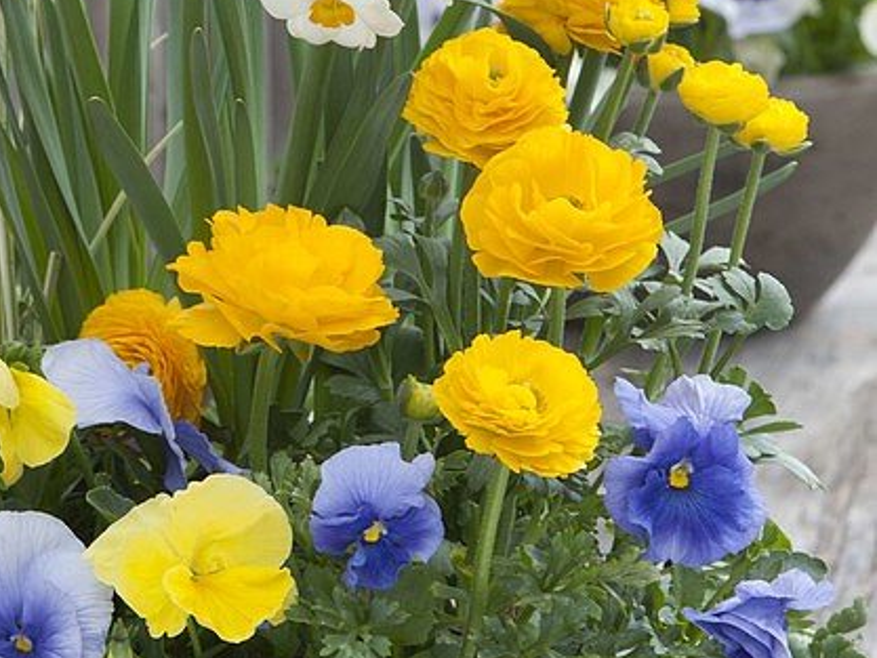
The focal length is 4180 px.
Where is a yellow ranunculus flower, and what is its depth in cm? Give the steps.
Location: (284, 282)
Edge pixels: (171, 270), (381, 291)
Size in pixels = √((381 - 171)² + (291 - 270)²) = 211 px
True size ≈ 7.8 cm
Depth = focal length · true size / size in pixels = 4180 · 7.8 / 211 = 154.5 cm
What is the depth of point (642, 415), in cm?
158.7
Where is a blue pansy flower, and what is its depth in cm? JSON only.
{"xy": [24, 610], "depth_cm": 155.1}
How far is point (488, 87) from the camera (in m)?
1.55
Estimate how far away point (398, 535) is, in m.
1.56
